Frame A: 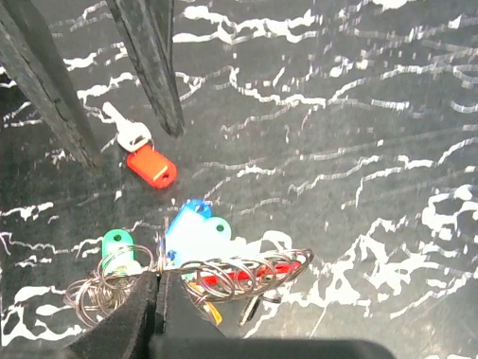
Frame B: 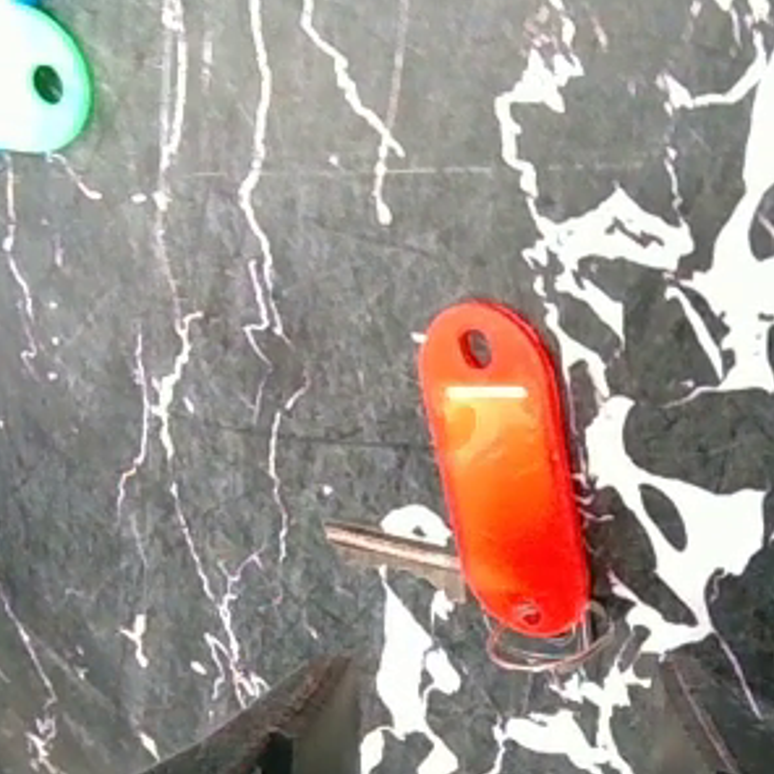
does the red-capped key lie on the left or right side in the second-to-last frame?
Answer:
left
